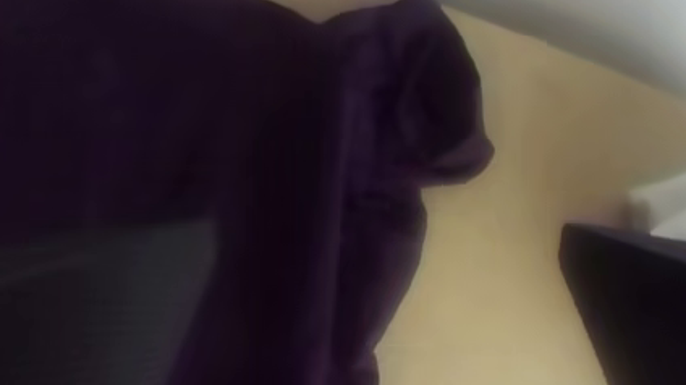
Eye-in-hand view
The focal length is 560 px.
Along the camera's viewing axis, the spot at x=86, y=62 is 0.415 m out.
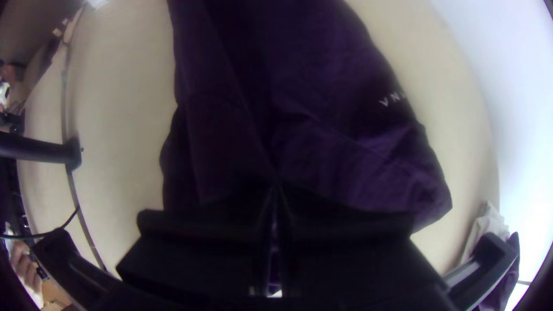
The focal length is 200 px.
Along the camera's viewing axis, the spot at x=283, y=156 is 0.168 m out.
